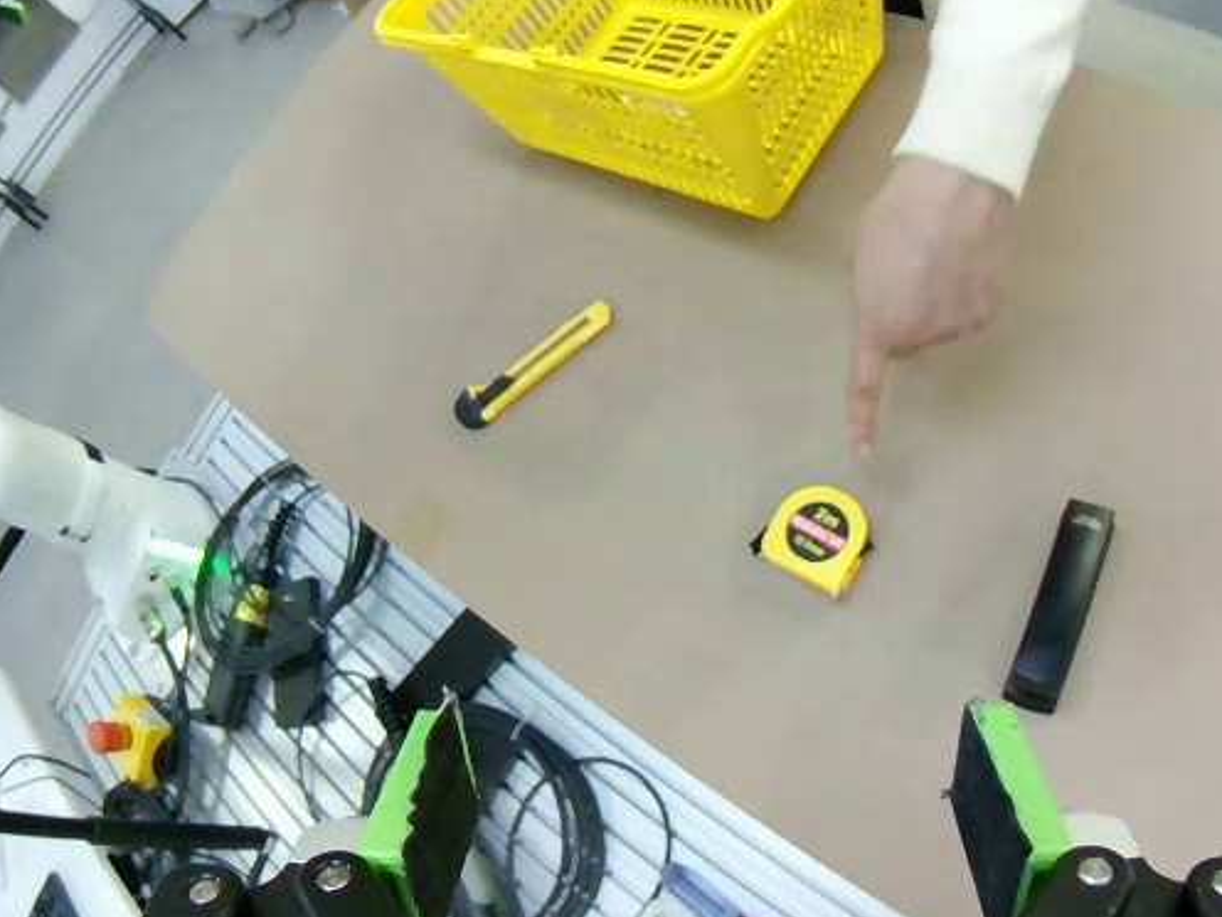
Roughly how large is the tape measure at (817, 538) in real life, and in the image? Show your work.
Real size: about 5.9 cm
Endpoints: (796, 575), (845, 493)
Apparent size = sqrt((845 - 796)^2 + (575 - 493)^2) = 96 px
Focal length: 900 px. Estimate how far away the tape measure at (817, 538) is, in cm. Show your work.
Depth = focal length * real size / apparent size = 900 * 5.9 / 96 = 55.3 cm
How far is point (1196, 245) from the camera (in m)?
0.543
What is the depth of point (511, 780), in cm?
71.1
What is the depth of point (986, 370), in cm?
56.2
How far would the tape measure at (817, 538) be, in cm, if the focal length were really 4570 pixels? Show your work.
Depth = focal length * real size / apparent size = 4570 * 5.9 / 96 = 280.9 cm
